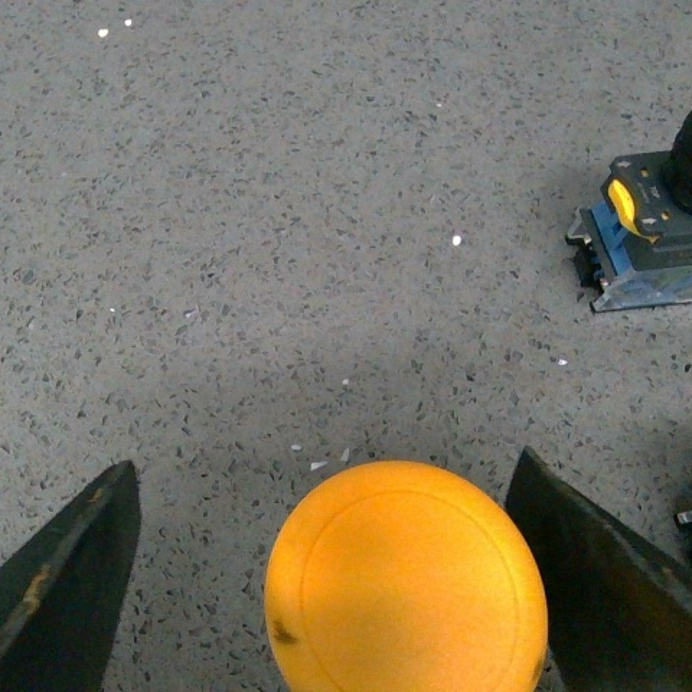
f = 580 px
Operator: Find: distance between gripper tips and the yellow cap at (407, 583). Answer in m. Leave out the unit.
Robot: 0.031
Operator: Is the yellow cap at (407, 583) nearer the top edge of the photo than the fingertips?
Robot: no
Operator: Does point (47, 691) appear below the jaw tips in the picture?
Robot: yes
